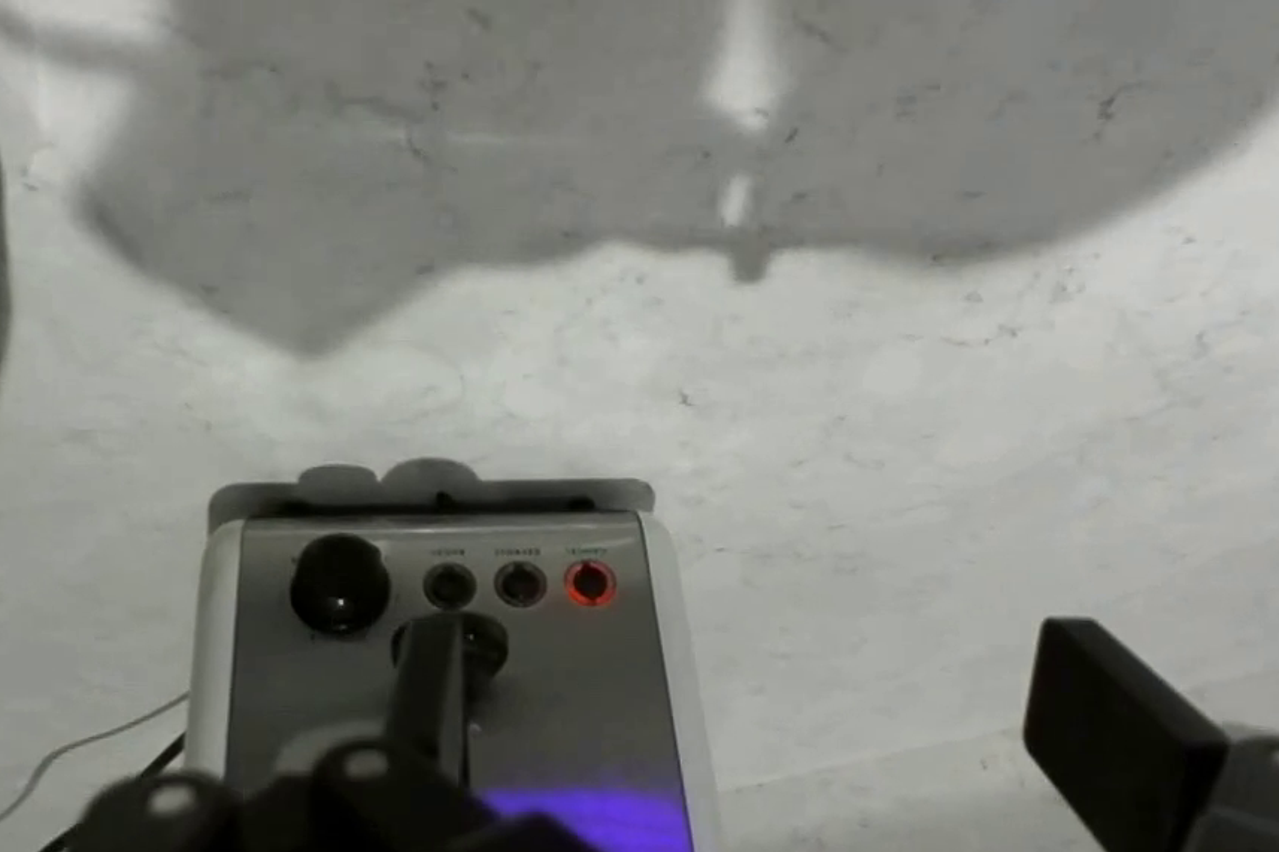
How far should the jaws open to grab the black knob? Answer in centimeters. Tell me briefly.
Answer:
I'd say 3 cm.
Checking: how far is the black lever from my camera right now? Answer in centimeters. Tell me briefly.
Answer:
I'd estimate 33 cm.
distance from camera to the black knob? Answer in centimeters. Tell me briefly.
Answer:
Estimated at 32 cm.
